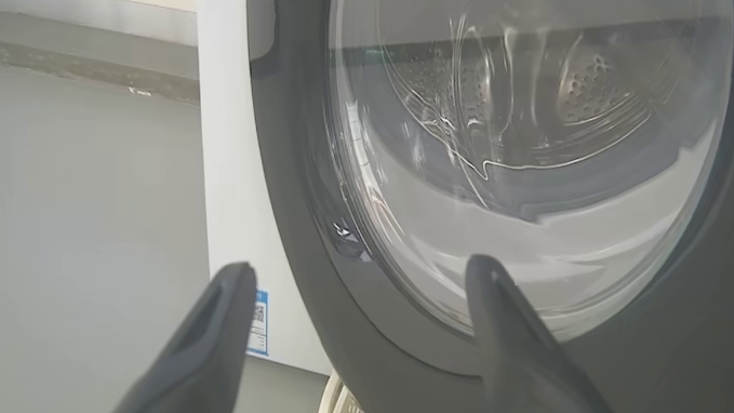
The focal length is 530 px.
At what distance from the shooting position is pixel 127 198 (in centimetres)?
102.1

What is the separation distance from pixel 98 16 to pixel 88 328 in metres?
1.192

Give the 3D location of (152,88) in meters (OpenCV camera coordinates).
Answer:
(-0.584, -0.322, 1.463)

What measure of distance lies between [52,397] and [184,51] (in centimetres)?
113.5

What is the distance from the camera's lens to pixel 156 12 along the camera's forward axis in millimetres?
1538

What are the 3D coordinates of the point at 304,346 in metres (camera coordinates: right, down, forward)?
(-0.077, 0.174, 0.653)

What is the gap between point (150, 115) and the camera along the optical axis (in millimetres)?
1362

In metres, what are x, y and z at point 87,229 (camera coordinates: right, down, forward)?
(-0.484, 0.041, 0.922)

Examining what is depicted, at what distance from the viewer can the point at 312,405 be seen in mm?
658

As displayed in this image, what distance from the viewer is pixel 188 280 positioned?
83.7 centimetres

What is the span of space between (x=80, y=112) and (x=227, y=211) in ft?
3.169

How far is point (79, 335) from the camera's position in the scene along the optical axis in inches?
28.23

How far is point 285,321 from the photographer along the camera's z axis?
64.1cm

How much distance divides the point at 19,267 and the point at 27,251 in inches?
1.78

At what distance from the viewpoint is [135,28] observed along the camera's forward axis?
1578 millimetres

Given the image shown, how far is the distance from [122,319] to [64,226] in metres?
0.281

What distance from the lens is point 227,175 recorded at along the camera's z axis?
55.8 centimetres
